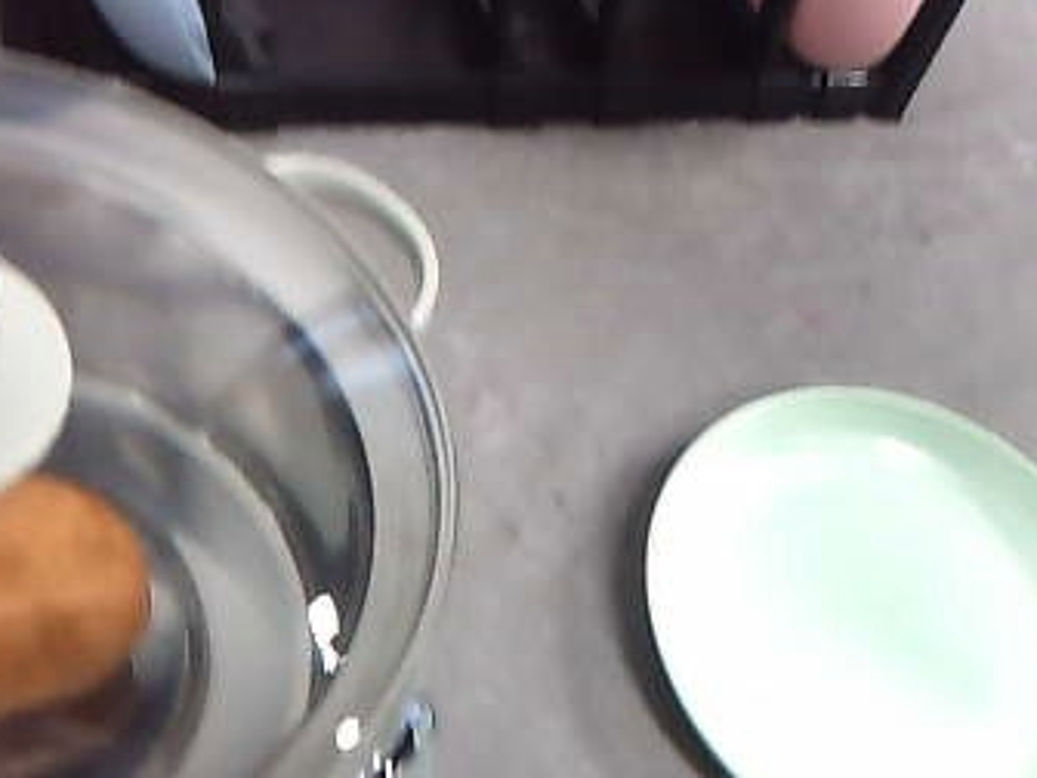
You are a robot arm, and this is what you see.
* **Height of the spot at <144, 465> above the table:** 4.4 cm
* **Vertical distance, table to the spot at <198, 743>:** 3.3 cm
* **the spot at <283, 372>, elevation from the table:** 10.1 cm
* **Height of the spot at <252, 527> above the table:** 4.4 cm
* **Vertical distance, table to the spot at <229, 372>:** 8.2 cm
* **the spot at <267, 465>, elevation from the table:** 6.0 cm
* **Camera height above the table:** 42.5 cm
